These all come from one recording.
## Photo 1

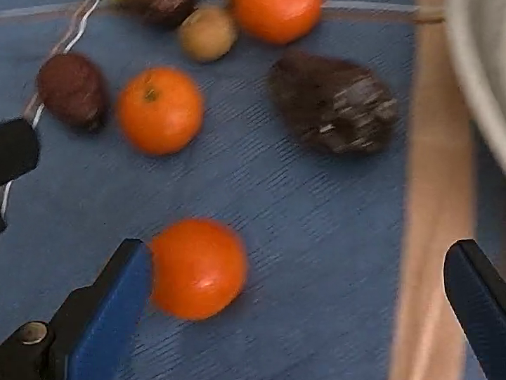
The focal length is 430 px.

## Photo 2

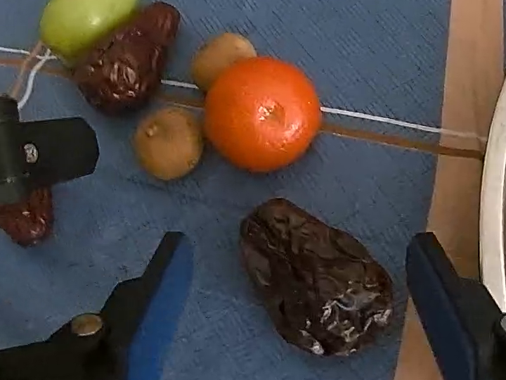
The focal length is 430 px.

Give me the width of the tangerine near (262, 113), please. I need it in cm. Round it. 4 cm
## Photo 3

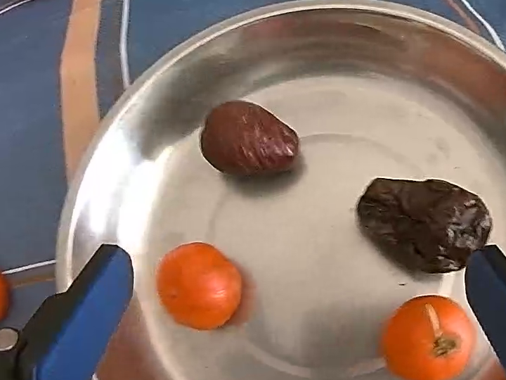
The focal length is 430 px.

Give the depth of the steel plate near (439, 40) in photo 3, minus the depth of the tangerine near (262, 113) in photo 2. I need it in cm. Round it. 6 cm
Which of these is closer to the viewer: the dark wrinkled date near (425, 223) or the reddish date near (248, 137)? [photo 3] The dark wrinkled date
